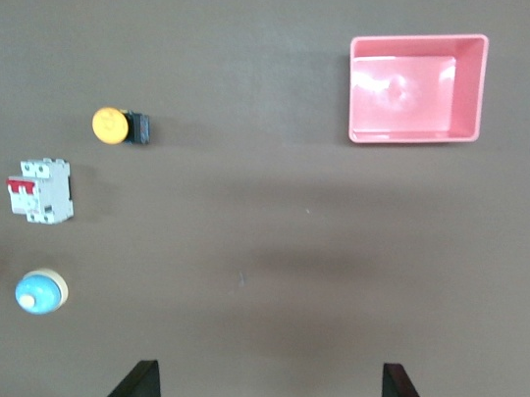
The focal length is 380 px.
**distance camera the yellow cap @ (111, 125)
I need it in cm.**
approx. 42.2 cm

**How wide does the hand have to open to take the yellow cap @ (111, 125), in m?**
approx. 0.039 m

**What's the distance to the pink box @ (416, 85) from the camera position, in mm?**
approx. 471 mm

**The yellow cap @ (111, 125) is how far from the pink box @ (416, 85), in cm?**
approx. 36.6 cm

